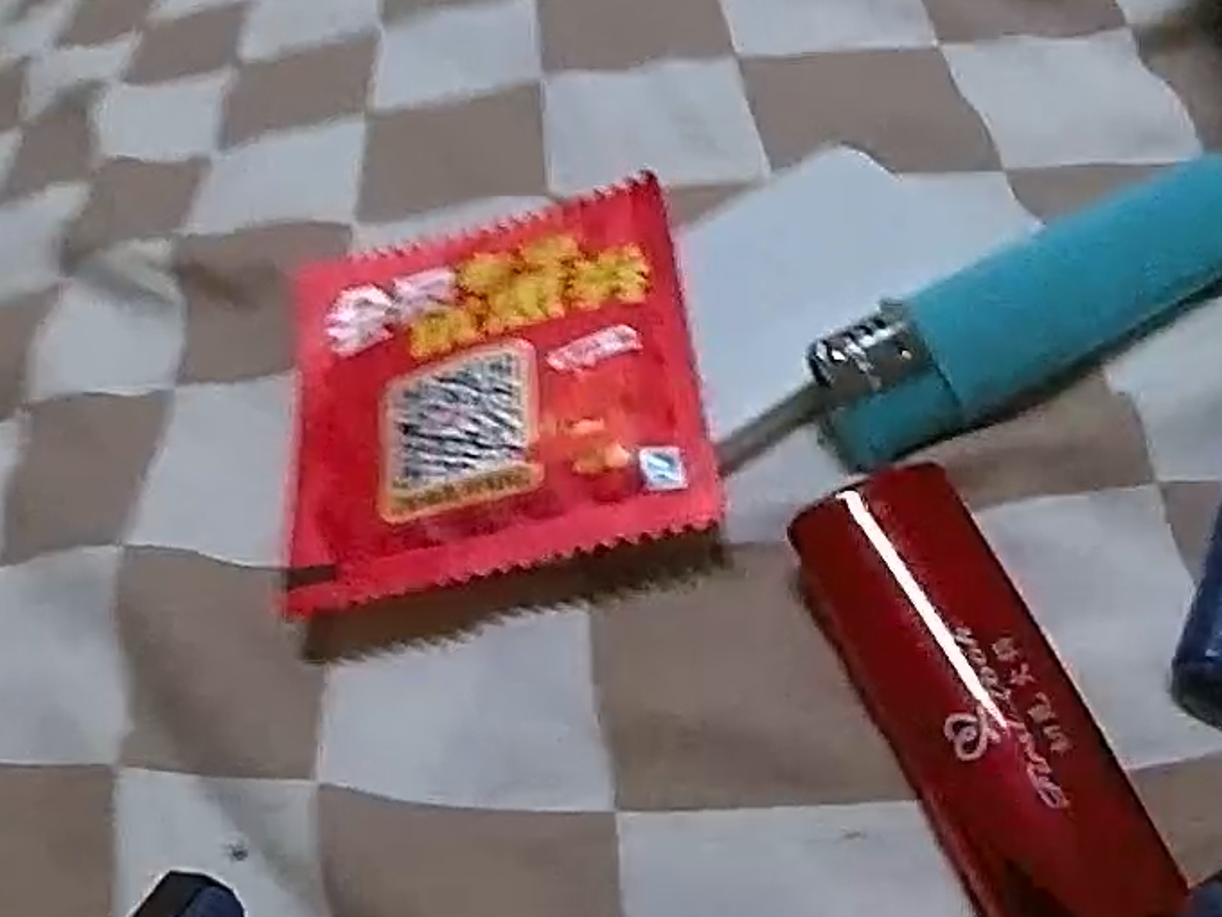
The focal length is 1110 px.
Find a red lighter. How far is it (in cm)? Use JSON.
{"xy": [1070, 878], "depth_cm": 12.2}
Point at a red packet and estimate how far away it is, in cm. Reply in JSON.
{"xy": [500, 400], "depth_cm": 17.0}
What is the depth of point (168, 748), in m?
0.154
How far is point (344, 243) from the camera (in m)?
0.200
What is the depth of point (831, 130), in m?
0.189
